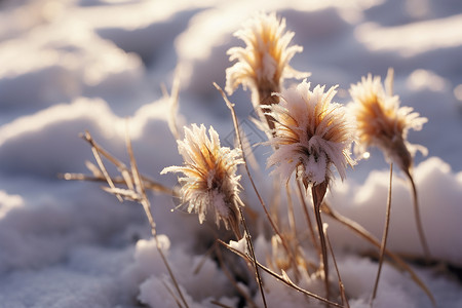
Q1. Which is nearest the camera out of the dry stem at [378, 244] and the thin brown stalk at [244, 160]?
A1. the thin brown stalk

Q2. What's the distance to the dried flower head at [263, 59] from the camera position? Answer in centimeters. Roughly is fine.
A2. roughly 22 centimetres

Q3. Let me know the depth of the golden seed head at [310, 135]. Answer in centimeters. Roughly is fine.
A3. roughly 19 centimetres

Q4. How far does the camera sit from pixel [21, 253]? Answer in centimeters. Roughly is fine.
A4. roughly 27 centimetres

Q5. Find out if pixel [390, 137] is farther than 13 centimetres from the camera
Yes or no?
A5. yes

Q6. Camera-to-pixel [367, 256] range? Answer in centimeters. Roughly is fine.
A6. roughly 28 centimetres

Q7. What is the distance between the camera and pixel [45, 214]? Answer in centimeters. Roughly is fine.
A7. roughly 29 centimetres

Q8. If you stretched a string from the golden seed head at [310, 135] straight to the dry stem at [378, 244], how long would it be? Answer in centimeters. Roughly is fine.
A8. roughly 7 centimetres

